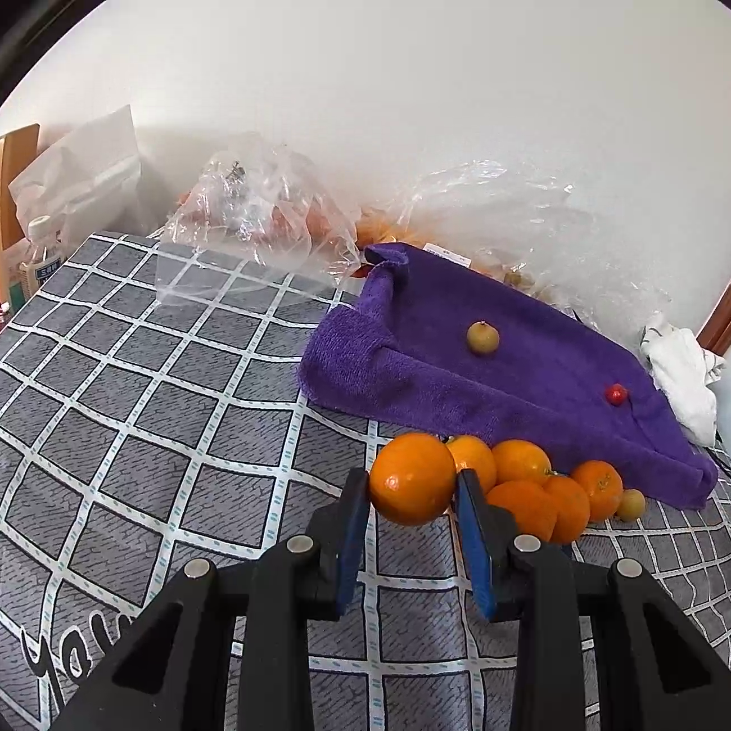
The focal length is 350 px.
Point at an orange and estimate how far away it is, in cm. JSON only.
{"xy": [412, 473], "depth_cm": 10.7}
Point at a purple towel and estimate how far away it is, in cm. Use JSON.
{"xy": [393, 359], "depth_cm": 17.8}
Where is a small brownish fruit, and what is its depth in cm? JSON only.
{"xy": [481, 333], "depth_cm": 27.1}
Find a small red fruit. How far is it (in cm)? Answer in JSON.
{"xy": [615, 394], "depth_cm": 32.0}
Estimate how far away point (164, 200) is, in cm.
37.2
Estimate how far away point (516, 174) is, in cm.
33.5
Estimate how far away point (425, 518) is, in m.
0.108
